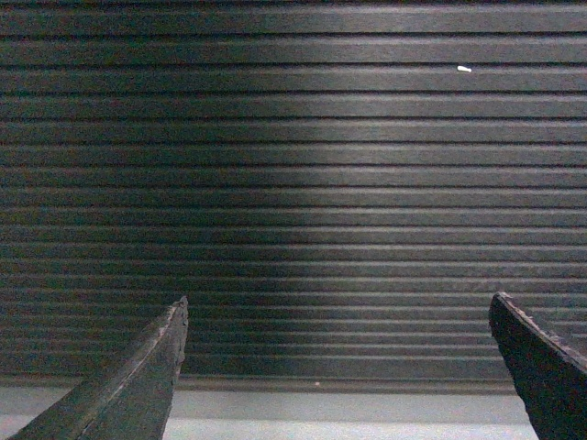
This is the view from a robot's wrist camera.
### In the direction the gripper is pointing, how far off is the small white fleck seen at (465, 69)?
25.4 cm

### Up or down, in the image from the gripper's camera, to point the fingers at the small white fleck seen at (465, 69)?
up

### Should the TCP slide left or right to align with the small white fleck seen at (465, 69)?
right

